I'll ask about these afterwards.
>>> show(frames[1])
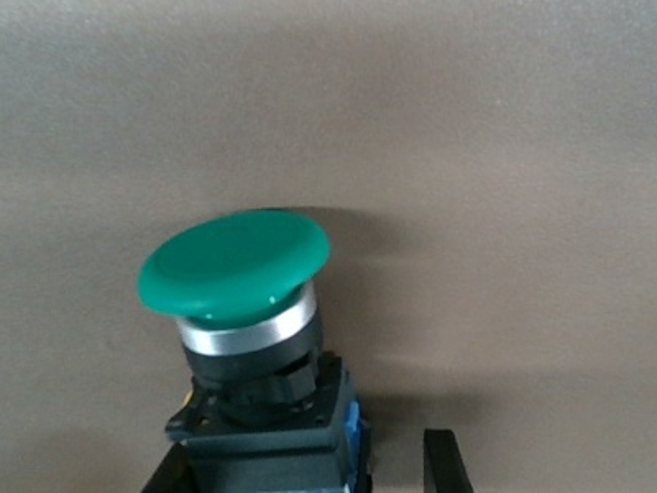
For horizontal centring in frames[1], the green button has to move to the right.
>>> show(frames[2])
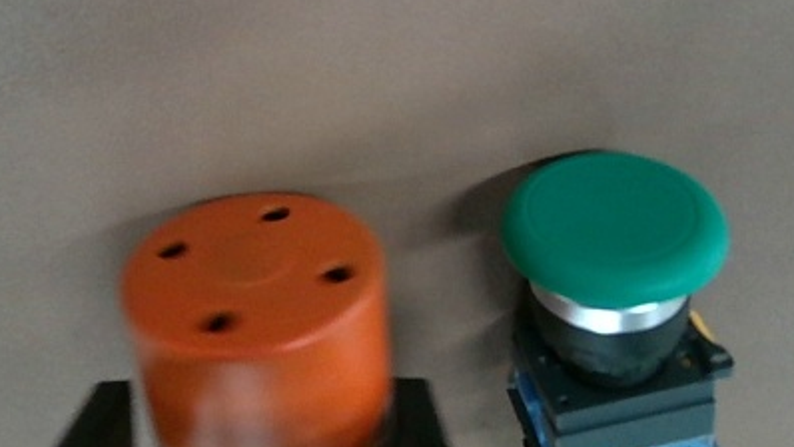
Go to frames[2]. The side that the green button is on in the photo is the right.
